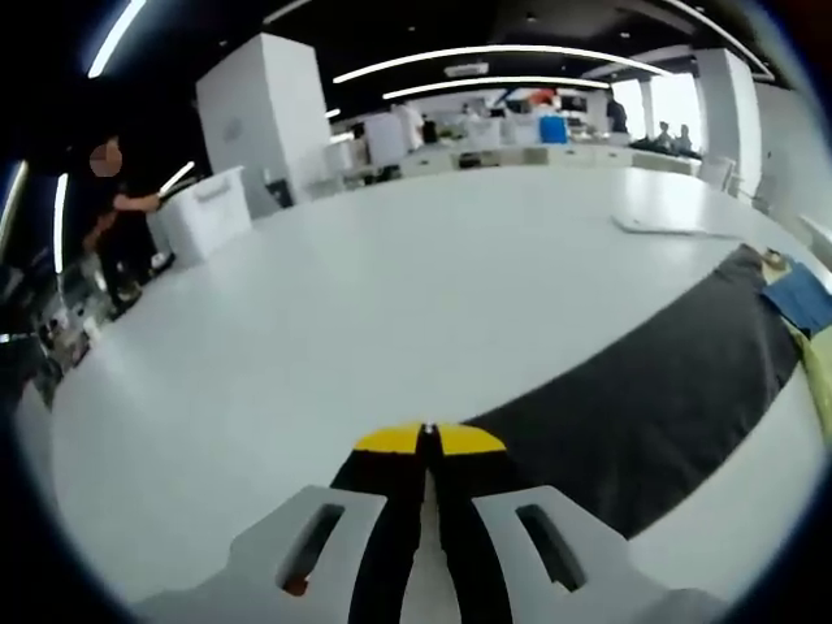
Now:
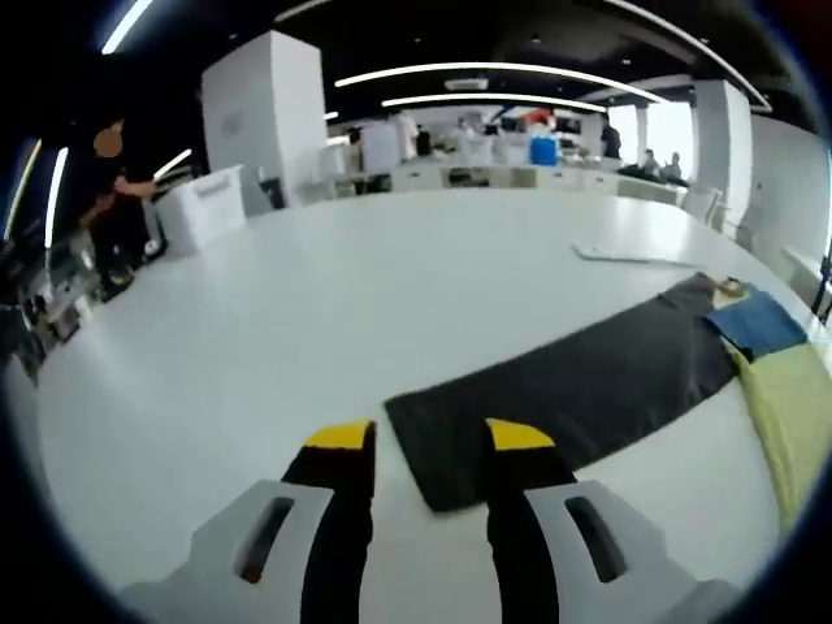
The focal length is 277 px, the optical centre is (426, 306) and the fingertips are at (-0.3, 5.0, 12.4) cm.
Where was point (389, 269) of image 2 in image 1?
[405, 258]
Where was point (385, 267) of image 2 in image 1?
[400, 255]
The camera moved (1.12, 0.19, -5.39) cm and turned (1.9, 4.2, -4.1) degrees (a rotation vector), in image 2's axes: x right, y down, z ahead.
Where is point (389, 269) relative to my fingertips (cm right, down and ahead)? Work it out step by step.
Same point in image 1: (405, 258)
Lens distortion: small
Corrected for the turn = (405, 258) rotated by (-1.9, -4.2, 4.1) degrees = (388, 265)
Shift in y = 265 - 269 = -4 px, too small to triangulate
Depth by eye ~ 35.3 cm
Right of the camera = (x - centre x) * depth / focal length = (389 - 426) * 35.3 / 277 = -4.7 cm
Down from the camera = (y - centre y) * depth / focal length = (269 - 306) * 35.3 / 277 = -4.7 cm
From the fingertips = (right, down, depth) - fingertips = (-4.7, -4.7, 35.3) - (-0.3, 5.0, 12.4) = (-4.4, -9.7, 22.9) cm
Between the fingers? no
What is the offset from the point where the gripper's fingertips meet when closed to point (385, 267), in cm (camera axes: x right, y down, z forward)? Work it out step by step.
Same point in image 1: (400, 255)
Lens distortion: small
Corrected for the turn = (400, 255) rotated by (-1.9, -4.2, 4.1) degrees = (383, 262)
Shift in y = 262 - 267 = -5 px, too small to triangulate
Depth by eye ~ 36.4 cm
Right of the camera ~ -5.5 cm
Down from the camera ~ -5.3 cm
From the fingertips = (right, down, depth) - fingertips = (-5.5, -5.3, 36.4) - (-0.3, 5.0, 12.4) = (-5.2, -10.3, 24.0) cm
Between the fingers? no
